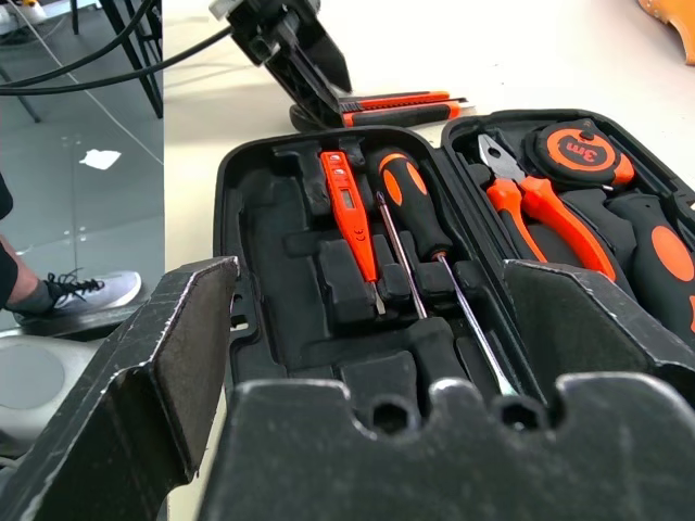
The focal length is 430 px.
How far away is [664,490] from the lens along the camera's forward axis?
4.0 centimetres

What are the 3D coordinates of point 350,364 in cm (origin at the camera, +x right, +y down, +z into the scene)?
(0.2, 4.7, 19.4)

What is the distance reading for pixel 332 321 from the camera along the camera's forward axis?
0.709 feet

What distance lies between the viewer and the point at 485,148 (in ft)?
0.954

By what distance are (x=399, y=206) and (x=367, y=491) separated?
0.228 m

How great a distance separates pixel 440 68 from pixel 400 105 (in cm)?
8.8

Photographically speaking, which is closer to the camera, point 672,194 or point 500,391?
point 500,391

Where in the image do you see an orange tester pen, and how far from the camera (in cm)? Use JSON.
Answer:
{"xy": [350, 215], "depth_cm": 25.0}

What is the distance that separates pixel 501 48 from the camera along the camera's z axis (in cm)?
43.5

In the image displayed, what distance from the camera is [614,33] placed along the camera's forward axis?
46.6 centimetres

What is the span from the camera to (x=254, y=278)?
0.222 metres

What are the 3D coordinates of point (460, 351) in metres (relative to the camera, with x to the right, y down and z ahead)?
(0.056, 0.044, 0.209)

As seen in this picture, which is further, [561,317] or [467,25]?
[467,25]

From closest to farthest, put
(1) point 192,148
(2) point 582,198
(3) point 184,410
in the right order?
(3) point 184,410 < (2) point 582,198 < (1) point 192,148

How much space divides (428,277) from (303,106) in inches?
6.55

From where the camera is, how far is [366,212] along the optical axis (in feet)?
0.863

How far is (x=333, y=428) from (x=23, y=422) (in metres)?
0.375

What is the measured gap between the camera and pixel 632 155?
290 millimetres
